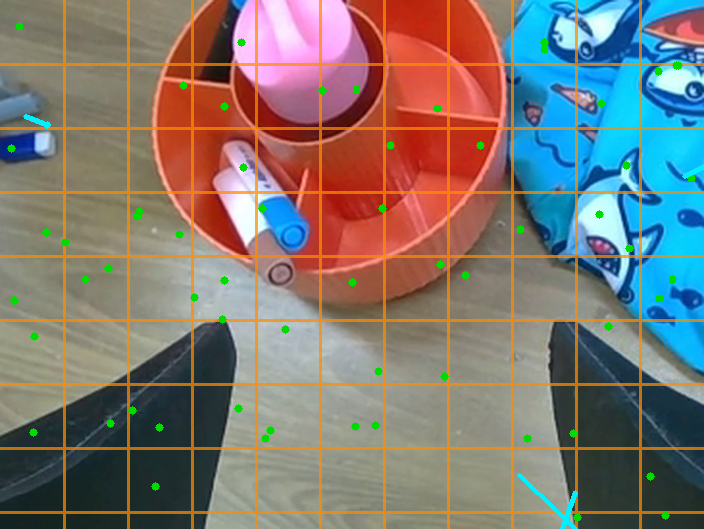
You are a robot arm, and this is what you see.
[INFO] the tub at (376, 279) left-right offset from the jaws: left 1.1 cm
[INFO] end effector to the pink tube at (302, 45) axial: 12.7 cm
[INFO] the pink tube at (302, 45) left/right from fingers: left 3.1 cm
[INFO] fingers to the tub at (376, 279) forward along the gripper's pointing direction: 10.8 cm
